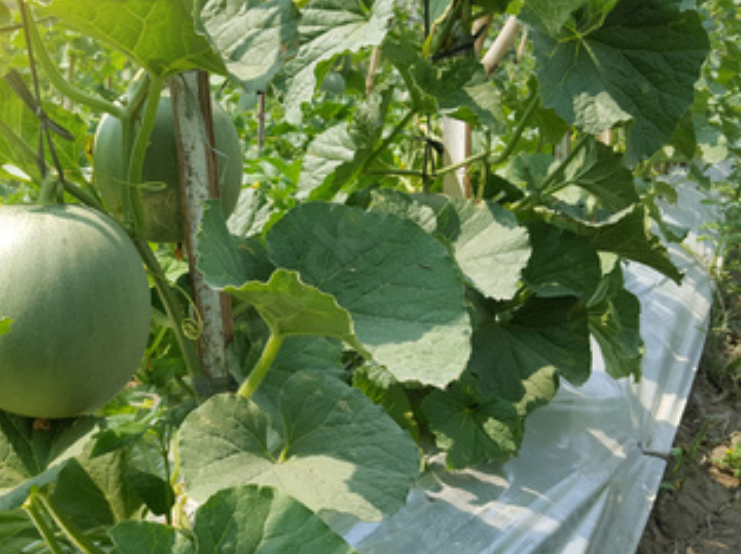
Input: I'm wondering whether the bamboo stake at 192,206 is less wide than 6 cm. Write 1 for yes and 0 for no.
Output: 1
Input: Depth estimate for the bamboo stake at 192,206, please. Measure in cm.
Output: 88.4
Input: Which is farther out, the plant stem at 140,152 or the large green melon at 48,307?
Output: plant stem
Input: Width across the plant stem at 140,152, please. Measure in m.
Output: 0.011
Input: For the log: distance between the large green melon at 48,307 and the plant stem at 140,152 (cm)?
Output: 16.5
